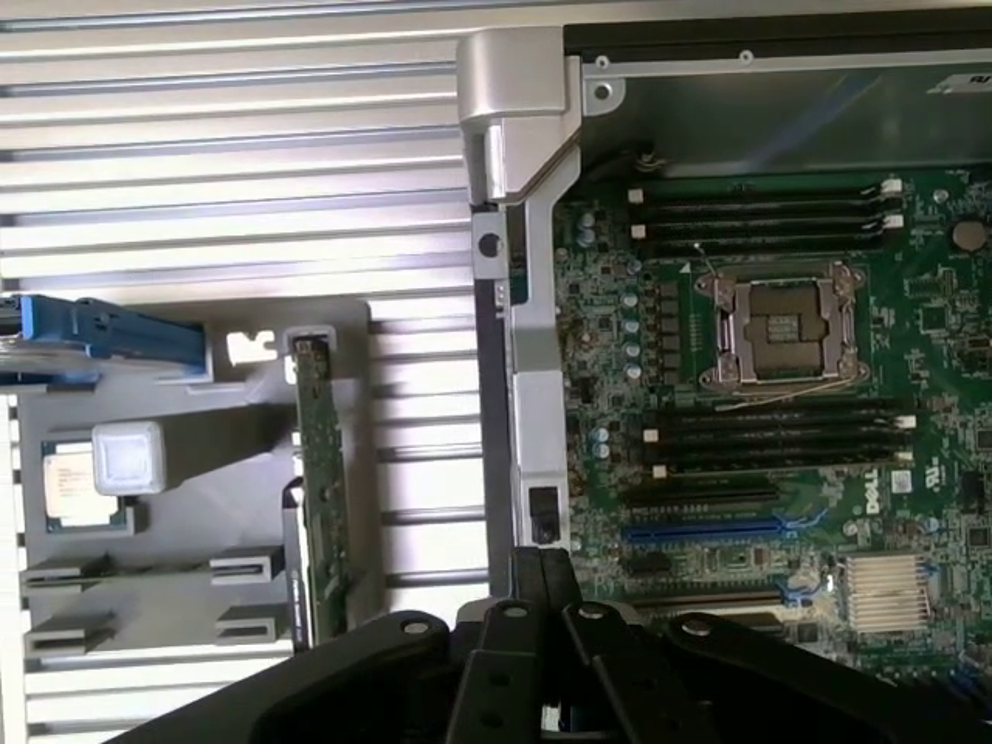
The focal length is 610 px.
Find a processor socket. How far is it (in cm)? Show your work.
Pixel: (783, 324)
Endpoints: (717, 332), (853, 325)
Size in pixels = sqrt((853 - 717)^2 + (332 - 325)^2) = 136 px
Physical size ≈ 8.0 cm
Distance from the camera = focal length * physical size / size in pixels = 610 * 8.0 / 136 = 35.9 cm
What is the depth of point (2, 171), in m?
0.38
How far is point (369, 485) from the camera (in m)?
0.38
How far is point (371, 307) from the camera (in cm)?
38.1
